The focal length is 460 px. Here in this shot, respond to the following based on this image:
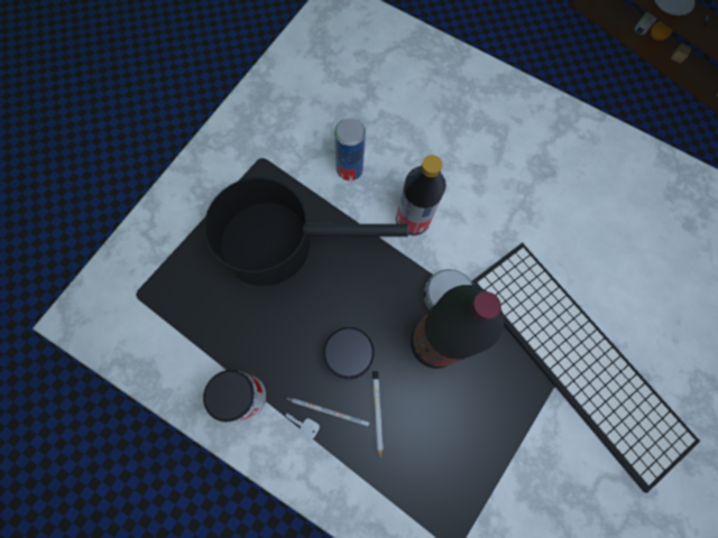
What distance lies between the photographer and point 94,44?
1921mm

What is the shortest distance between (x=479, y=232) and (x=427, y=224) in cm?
11.1

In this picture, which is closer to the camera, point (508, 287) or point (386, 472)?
point (386, 472)

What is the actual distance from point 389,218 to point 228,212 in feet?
0.978

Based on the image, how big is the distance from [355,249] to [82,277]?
0.492 meters

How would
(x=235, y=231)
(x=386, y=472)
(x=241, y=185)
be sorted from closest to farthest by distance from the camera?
(x=386, y=472) < (x=241, y=185) < (x=235, y=231)

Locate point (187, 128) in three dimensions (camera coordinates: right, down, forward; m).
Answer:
(-0.679, -0.558, 1.814)

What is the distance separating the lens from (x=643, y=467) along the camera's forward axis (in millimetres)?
735

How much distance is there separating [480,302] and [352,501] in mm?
425

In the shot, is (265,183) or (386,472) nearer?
(386,472)

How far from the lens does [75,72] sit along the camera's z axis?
6.160 feet

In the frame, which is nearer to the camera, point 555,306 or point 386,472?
point 386,472

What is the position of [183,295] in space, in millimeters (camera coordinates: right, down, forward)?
(-312, 47, 814)

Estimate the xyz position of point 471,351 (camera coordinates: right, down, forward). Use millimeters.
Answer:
(139, 101, 563)

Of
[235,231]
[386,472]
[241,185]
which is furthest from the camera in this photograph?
[235,231]

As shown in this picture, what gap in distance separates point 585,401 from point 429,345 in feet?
1.042

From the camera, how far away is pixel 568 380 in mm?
772

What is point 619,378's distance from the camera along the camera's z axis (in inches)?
30.53

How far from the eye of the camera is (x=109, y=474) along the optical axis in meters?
1.443

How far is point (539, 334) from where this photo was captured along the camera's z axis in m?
0.794

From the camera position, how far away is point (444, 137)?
924mm

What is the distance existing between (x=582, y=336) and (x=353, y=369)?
402 mm

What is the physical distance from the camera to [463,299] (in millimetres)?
541
